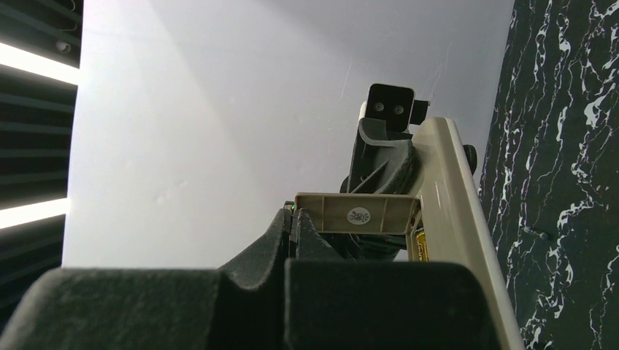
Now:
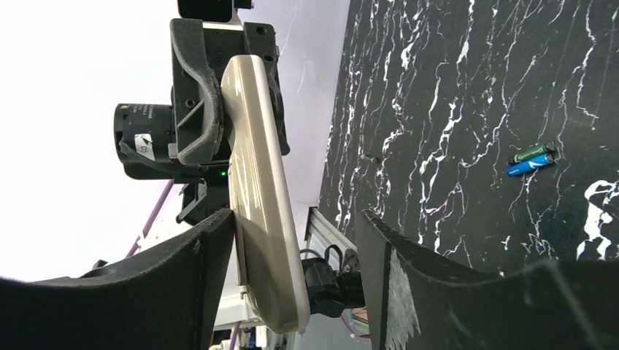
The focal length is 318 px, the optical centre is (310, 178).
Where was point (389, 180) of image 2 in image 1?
[570, 265]
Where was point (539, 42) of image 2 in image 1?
out of view
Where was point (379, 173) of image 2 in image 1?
[553, 253]
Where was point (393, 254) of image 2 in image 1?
on the gripper
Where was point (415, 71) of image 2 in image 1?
[610, 131]
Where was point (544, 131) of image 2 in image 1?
out of view
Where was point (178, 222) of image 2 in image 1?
hidden
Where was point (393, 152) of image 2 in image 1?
[575, 229]
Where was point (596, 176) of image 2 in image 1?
out of view
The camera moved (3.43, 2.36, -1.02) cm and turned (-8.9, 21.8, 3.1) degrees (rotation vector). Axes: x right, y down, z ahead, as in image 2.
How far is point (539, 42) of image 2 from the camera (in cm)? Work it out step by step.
Same point in image 1: out of view, so can't triangulate
Depth: about 31.9 cm
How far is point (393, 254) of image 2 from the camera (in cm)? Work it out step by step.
Same point in image 1: it moves with the camera, so can't triangulate
Depth: about 8.8 cm
